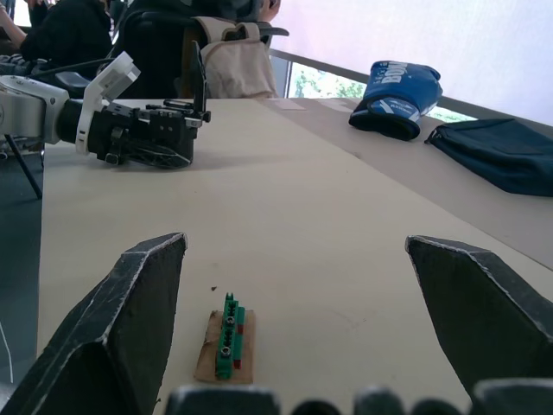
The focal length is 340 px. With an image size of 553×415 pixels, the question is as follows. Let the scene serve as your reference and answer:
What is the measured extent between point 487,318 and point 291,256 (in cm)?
21.7

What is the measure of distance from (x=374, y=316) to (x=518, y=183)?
346mm

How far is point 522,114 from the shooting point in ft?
2.414

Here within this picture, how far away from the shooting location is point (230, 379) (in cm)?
18.1

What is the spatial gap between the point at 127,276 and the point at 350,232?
0.898 ft

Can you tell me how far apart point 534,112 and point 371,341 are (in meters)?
0.766

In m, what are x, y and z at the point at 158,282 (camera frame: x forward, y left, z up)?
(0.078, 0.028, -0.018)

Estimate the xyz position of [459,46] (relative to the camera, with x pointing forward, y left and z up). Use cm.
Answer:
(84.4, -46.0, 40.9)

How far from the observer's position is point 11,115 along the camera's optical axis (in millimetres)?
337

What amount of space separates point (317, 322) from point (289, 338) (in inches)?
0.94

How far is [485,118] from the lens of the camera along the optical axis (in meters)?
0.787

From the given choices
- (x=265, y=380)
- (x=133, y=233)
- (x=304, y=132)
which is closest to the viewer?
(x=265, y=380)

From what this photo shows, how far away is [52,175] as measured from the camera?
36.3cm

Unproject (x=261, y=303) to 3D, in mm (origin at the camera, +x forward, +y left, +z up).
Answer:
(234, 12, -67)

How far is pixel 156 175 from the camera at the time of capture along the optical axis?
15.35 inches

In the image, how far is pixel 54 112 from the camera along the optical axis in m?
0.357

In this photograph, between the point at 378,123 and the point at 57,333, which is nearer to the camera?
the point at 57,333

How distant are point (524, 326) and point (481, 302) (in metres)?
0.011

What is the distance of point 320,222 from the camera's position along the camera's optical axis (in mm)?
333

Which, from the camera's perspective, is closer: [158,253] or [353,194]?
[158,253]

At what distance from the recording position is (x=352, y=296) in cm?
24.8

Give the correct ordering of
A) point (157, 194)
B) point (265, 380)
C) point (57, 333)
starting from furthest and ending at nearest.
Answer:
point (157, 194) → point (265, 380) → point (57, 333)

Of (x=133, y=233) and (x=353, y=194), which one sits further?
(x=353, y=194)
